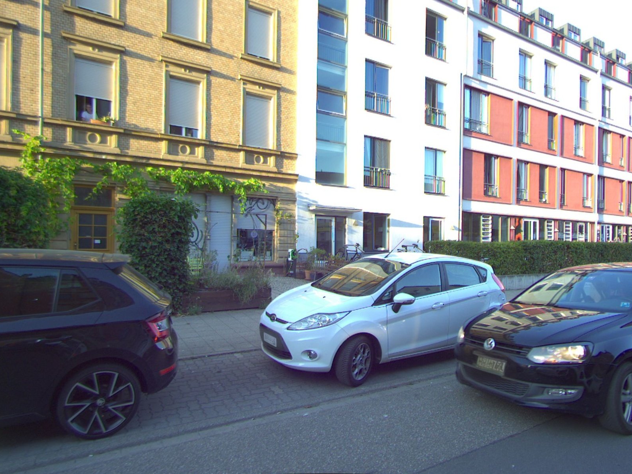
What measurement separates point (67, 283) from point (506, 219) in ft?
82.6

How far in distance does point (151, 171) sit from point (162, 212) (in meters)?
7.17

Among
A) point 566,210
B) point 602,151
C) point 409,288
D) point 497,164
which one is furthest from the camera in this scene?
point 602,151

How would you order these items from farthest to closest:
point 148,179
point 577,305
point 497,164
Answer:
point 497,164
point 148,179
point 577,305

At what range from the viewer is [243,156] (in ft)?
51.5

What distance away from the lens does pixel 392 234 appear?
19.4 m

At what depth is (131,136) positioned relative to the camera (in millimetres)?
13798

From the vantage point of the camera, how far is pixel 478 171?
22675 mm

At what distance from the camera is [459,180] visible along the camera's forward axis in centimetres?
2179

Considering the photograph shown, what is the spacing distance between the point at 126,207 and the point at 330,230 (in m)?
11.1

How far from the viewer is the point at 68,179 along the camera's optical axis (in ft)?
41.7

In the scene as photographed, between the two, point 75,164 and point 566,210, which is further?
point 566,210

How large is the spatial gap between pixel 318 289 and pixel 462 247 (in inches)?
387

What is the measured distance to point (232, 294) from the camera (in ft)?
27.7

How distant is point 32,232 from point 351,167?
44.2 feet

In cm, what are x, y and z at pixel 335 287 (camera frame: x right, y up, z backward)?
(25, -62, -489)

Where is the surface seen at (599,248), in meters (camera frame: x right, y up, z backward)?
(12.13, -0.46, -16.25)

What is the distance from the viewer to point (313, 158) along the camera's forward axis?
17228mm

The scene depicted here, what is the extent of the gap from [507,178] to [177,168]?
64.6ft

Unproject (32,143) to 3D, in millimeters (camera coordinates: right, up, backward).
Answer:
(-8684, 2740, -12251)

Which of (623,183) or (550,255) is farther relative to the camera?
(623,183)

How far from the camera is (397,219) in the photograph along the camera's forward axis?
19552 mm

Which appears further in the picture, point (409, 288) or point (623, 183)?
point (623, 183)
